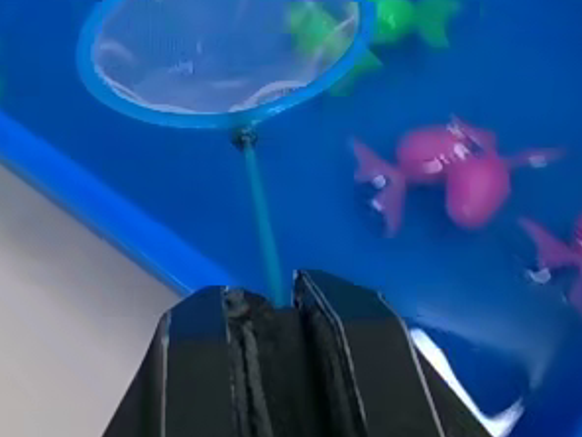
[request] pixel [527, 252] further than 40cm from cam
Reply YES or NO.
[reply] NO.
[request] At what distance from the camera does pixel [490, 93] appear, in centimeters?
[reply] Depth: 25.9cm.
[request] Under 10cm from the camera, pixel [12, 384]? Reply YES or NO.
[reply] NO.
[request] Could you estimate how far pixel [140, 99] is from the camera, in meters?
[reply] I'd say 0.205m.
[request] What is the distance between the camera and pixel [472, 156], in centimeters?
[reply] Around 24.2cm.
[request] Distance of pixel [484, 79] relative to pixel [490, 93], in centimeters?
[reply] roughly 0.5cm
